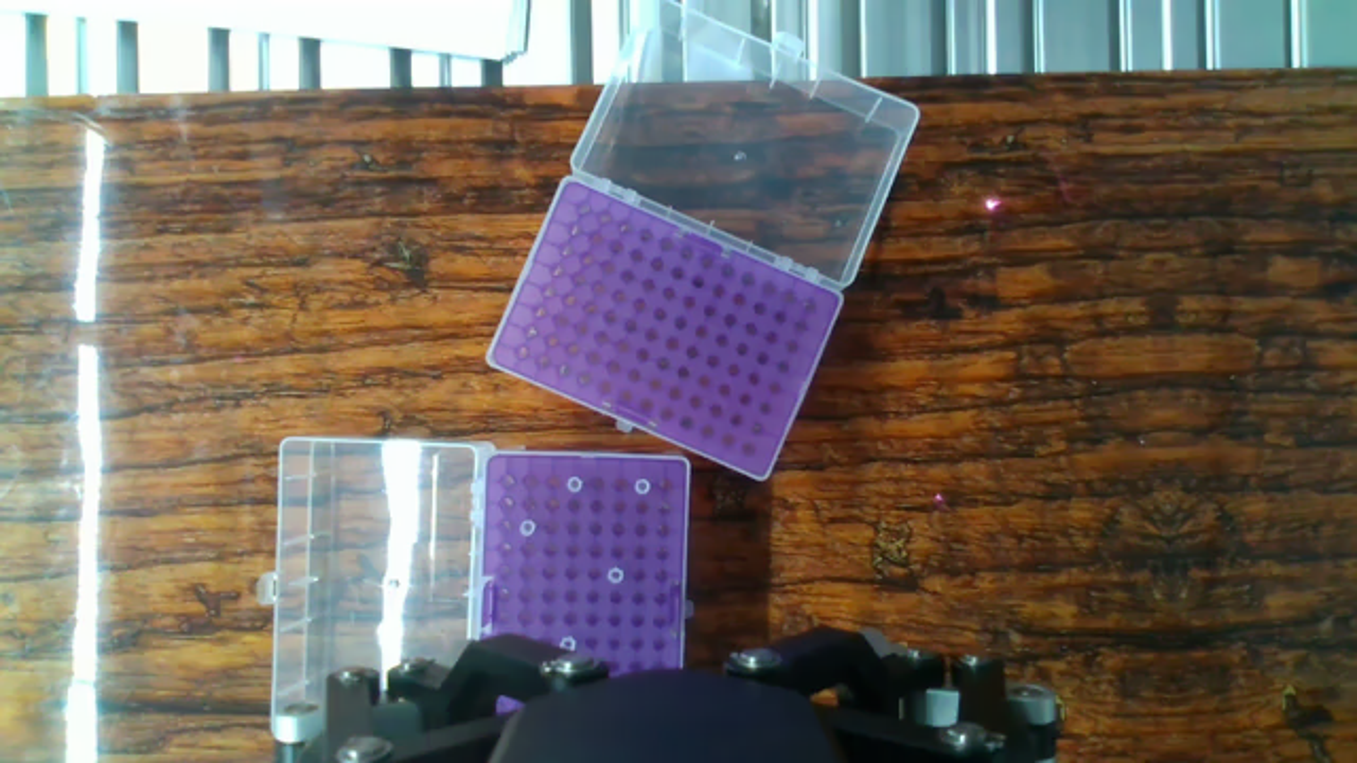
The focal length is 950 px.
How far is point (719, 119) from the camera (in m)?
0.422
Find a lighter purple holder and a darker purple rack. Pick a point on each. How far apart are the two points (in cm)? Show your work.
Lighter purple holder: at (662, 327), depth ≈ 37.9 cm
Darker purple rack: at (586, 511), depth ≈ 37.8 cm
Offset across the image ≈ 7.9 cm
Depth offset = 37.9 - 37.8 = 0.1 cm
Distance = sqrt(offset across the image^2 + depth offset^2) = sqrt(7.9^2 + 0.1^2) = 7.9 cm
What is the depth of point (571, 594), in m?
0.378
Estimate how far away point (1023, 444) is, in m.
0.426
